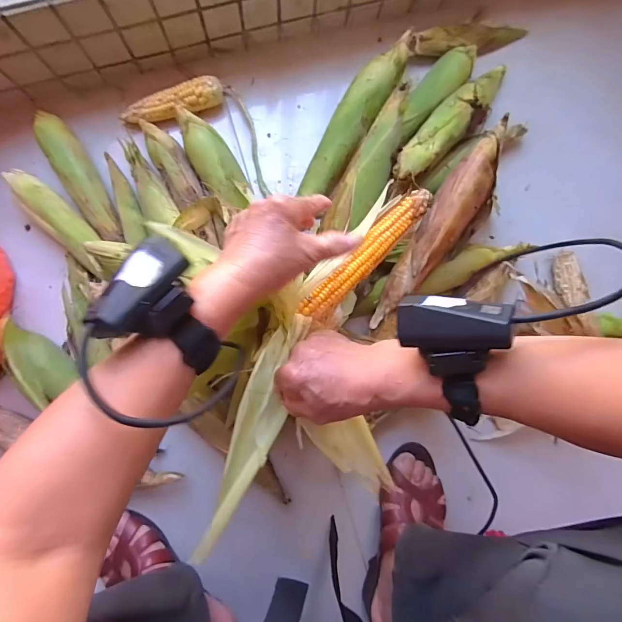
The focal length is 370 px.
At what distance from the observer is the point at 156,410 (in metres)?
0.227

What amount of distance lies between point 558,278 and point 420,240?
9.27 inches

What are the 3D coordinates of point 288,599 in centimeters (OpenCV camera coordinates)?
(-2.1, 27.2, 34.9)

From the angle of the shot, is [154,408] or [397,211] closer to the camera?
[154,408]

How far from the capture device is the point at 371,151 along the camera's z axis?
443 mm

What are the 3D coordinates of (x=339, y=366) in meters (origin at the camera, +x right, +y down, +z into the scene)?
(0.023, 0.045, 0.301)

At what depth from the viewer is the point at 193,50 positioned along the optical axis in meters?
0.507

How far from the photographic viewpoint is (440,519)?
0.486m

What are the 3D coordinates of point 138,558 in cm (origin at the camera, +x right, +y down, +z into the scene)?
(-20.3, 29.2, 43.8)

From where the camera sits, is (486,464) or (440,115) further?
(486,464)

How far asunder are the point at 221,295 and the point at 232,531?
391 mm

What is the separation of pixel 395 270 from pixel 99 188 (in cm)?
39.0

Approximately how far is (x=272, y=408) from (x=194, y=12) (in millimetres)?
478

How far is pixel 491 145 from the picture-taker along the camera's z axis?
45.5cm

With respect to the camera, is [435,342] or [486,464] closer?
[435,342]

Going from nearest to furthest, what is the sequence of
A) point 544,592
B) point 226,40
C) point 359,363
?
point 544,592, point 359,363, point 226,40

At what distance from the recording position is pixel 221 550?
0.493 metres

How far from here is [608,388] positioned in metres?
0.193

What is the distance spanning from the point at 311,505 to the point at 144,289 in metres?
0.411

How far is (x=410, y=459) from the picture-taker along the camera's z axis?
1.651ft

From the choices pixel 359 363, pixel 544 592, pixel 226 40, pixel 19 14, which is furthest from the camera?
pixel 226 40

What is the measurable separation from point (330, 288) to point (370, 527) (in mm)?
354

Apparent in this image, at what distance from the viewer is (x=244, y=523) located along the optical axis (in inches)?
19.85
